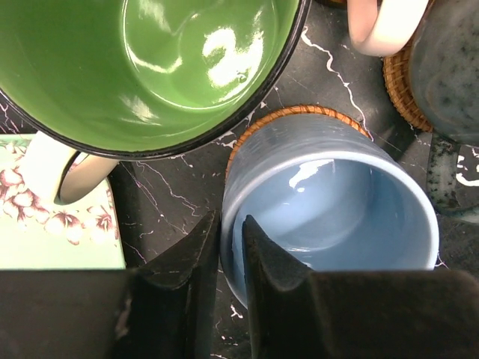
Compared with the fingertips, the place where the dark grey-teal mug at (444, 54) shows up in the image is higher.
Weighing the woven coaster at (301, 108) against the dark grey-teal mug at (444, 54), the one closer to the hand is the woven coaster.
